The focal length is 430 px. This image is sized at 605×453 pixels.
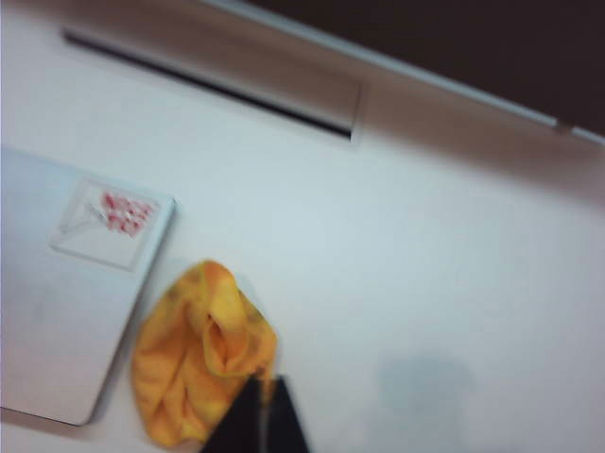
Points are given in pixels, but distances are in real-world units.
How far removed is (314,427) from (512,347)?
48.8 centimetres

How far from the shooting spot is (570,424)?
47.6cm

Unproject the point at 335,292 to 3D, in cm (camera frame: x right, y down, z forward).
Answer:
(3.0, 7.4, 47.3)

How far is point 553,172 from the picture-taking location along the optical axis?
0.612 m

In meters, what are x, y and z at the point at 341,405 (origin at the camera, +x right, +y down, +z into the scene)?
(0.034, 0.180, 0.431)

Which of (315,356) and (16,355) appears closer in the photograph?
(16,355)

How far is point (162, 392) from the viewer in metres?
0.384

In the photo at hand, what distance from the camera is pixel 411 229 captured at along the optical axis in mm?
524

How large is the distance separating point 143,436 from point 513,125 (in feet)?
1.989

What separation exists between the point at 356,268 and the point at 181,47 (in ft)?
1.146

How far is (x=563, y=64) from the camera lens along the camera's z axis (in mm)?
527

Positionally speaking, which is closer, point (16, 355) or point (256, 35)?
point (16, 355)

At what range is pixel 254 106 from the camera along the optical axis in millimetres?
536

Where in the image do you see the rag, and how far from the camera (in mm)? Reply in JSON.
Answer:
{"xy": [195, 363], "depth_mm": 392}

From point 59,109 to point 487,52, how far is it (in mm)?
509

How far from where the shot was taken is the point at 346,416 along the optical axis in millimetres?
429

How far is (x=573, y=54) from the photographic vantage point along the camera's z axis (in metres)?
0.509

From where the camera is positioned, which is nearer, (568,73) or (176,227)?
(176,227)
